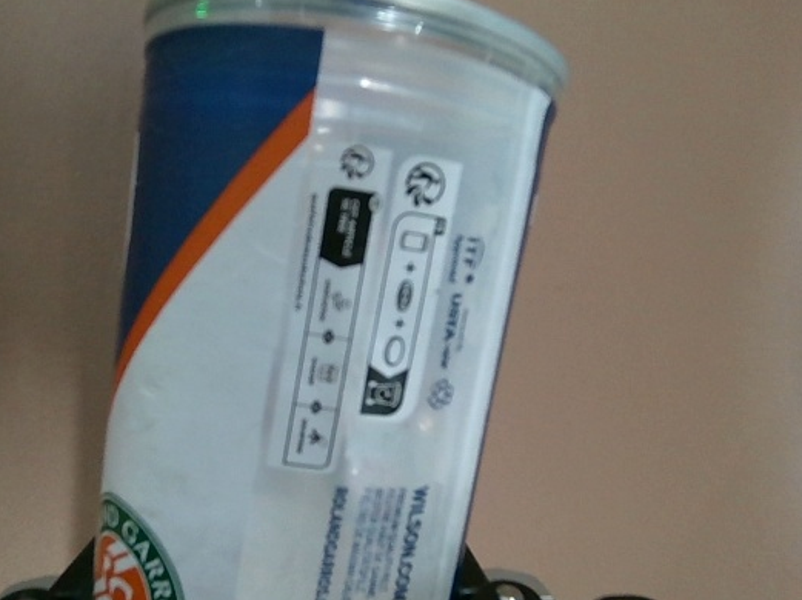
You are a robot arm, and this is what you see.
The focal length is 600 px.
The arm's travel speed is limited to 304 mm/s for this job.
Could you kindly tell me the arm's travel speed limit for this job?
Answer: The arm's travel speed is limited to 304 mm/s.
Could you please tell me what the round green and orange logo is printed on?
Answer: The logo is on the side of a cylindrical can.
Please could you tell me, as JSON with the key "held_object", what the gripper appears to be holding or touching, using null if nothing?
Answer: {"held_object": "cylindrical can"}
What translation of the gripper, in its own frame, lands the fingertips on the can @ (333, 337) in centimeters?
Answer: Right 1.2 cm, up 6.5 cm, back 6.3 cm.
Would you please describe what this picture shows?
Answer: A slightly blurry close-up shows a tilted, cylindrical Wilson can with white, blue and orange printing against a plain tan background, with black gripper parts at the bottom edge.
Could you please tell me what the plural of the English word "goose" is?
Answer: Geese
